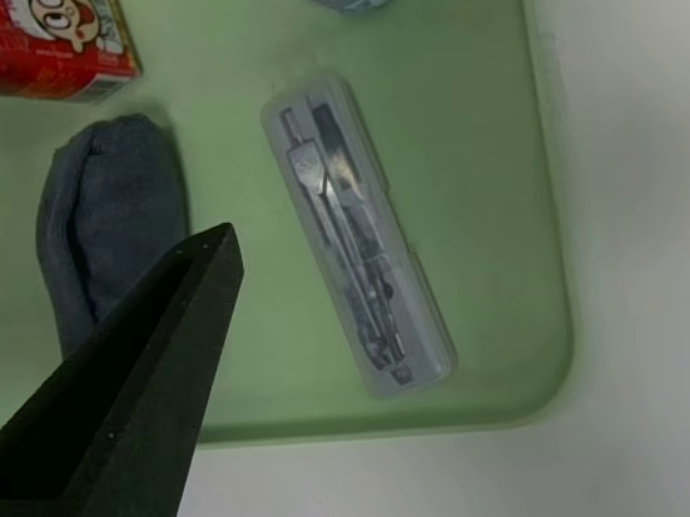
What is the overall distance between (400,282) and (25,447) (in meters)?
0.231

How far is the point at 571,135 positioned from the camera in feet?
0.944

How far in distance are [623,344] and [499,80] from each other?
10.7 centimetres

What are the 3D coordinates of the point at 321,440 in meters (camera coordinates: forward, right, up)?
(0.341, -0.009, -0.076)

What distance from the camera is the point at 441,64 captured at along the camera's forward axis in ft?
1.013

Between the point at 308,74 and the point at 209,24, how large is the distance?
0.053 meters

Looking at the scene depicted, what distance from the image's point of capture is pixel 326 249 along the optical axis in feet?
1.069

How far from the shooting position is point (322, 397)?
1.129 ft

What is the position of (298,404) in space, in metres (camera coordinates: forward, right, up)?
(0.350, -0.018, -0.062)

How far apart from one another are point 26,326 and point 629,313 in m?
0.292

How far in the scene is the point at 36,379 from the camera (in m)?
0.423

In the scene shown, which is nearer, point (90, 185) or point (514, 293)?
point (514, 293)

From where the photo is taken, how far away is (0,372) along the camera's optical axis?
0.435 meters

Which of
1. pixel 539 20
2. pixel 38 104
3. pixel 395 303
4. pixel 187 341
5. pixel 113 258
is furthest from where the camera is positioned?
pixel 38 104

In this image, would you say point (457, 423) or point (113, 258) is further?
point (113, 258)

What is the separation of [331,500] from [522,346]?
0.367ft

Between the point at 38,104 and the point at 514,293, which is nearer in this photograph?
the point at 514,293

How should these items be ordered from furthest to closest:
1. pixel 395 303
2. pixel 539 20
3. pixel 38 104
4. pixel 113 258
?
1. pixel 38 104
2. pixel 113 258
3. pixel 395 303
4. pixel 539 20

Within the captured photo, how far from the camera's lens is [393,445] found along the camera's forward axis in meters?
0.332

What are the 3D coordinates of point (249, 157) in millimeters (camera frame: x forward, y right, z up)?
(354, -38, 42)

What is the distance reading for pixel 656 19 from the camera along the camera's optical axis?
0.271 metres

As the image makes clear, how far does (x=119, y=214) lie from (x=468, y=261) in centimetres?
14.0

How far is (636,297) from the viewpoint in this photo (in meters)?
0.279
